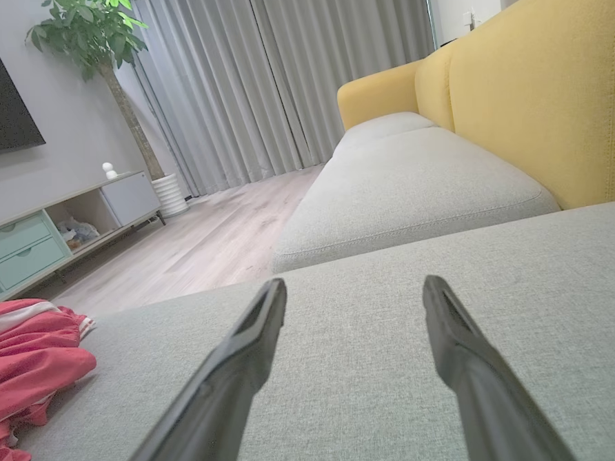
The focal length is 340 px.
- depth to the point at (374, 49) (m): 3.27
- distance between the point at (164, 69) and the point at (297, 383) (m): 4.12
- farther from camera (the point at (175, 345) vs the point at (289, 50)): point at (289, 50)
